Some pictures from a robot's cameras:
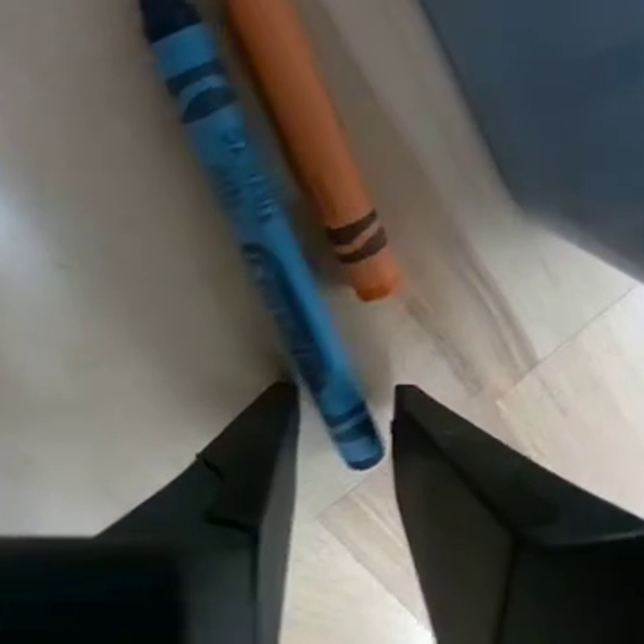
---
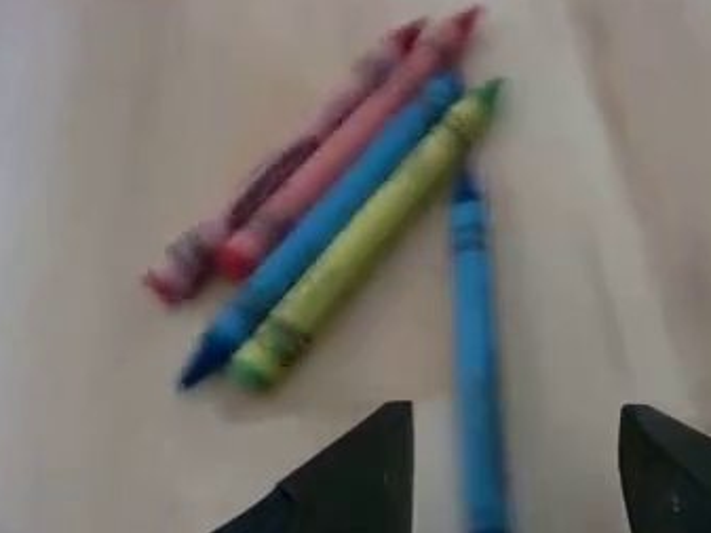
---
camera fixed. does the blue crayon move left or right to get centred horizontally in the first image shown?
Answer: Right.
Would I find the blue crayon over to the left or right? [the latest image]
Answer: Right.
